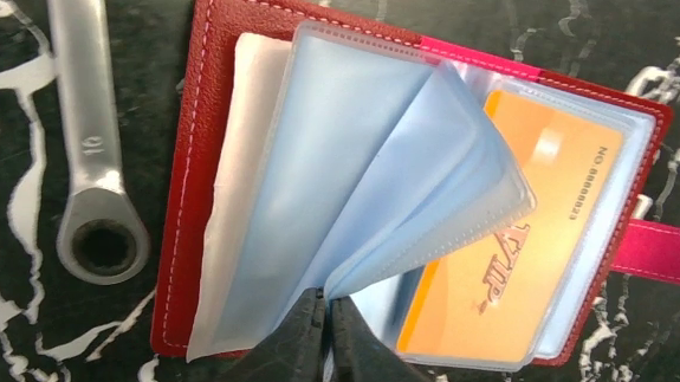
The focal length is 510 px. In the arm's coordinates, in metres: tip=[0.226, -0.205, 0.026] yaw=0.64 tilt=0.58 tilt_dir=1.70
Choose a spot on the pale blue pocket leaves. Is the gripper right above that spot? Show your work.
Pale blue pocket leaves: at (364, 168)
Where the gripper would land: (326, 304)
Error right in the image ≈ 0.009 m
Error up in the image ≈ 0.041 m
Image right, in the arm's axes = (cos(yaw), sin(yaw)) = (cos(0.64), sin(0.64)) = (0.802, 0.597)
Image up, in the arm's axes = (-sin(yaw), cos(yaw)) = (-0.597, 0.802)
Move = error right × image right + error up × image up = 0.009 × (0.802, 0.597) + 0.041 × (-0.597, 0.802) = (-0.017, 0.038) m
Target = tip + move = (0.226, -0.205) + (-0.017, 0.038) = (0.209, -0.167) m
Length of the move = √((-0.017)² + 0.038²) = 0.042 m
Lined up (within 0.02 m)? 0.042 ≥ 0.02, so no
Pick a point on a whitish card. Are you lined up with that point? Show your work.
Whitish card: at (238, 156)
Where the gripper would land: (326, 304)
Error right in the image ≈ -0.022 m
Error up in the image ≈ 0.044 m
Image right, in the arm's axes = (cos(yaw), sin(yaw)) = (cos(0.64), sin(0.64)) = (0.802, 0.597)
Image up, in the arm's axes = (-sin(yaw), cos(yaw)) = (-0.597, 0.802)
Move = error right × image right + error up × image up = -0.022 × (0.802, 0.597) + 0.044 × (-0.597, 0.802) = (-0.044, 0.022) m
Target = tip + move = (0.226, -0.205) + (-0.044, 0.022) = (0.182, -0.183) m
Length of the move = √((-0.044)² + 0.022²) = 0.049 m
Lined up (within 0.02 m)? 0.049 ≥ 0.02, so no
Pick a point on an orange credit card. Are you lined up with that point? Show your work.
Orange credit card: at (542, 252)
Where the gripper would land: (326, 304)
Error right in the image ≈ 0.074 m
Error up in the image ≈ 0.007 m
Image right, in the arm's axes = (cos(yaw), sin(yaw)) = (cos(0.64), sin(0.64)) = (0.802, 0.597)
Image up, in the arm's axes = (-sin(yaw), cos(yaw)) = (-0.597, 0.802)
Move = error right × image right + error up × image up = 0.074 × (0.802, 0.597) + 0.007 × (-0.597, 0.802) = (0.055, 0.050) m
Target = tip + move = (0.226, -0.205) + (0.055, 0.050) = (0.281, -0.155) m
Length of the move = √(0.055² + 0.050²) = 0.074 m
Lined up (within 0.02 m)? 0.074 ≥ 0.02, so no
